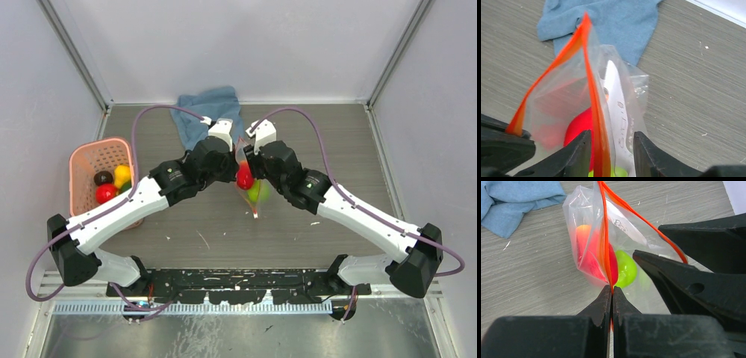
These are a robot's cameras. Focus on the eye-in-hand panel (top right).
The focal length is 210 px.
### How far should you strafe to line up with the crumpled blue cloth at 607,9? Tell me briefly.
Something like 1.3 centimeters left.

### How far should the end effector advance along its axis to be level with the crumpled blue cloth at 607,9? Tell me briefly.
The crumpled blue cloth at 607,9: 37.6 centimeters.

